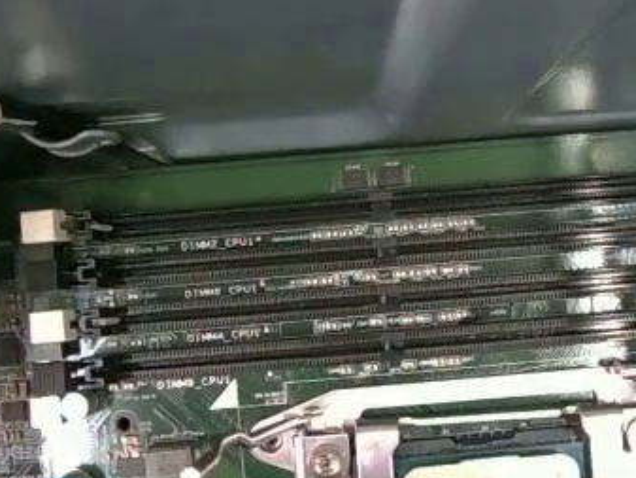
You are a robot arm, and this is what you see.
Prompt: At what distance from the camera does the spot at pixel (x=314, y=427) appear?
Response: About 16.3 cm from the camera.

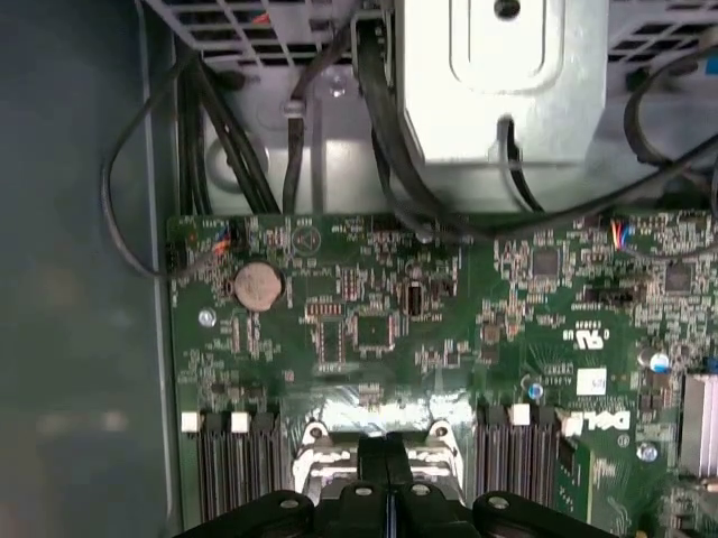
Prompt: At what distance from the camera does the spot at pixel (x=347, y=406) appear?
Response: About 19.8 cm from the camera.

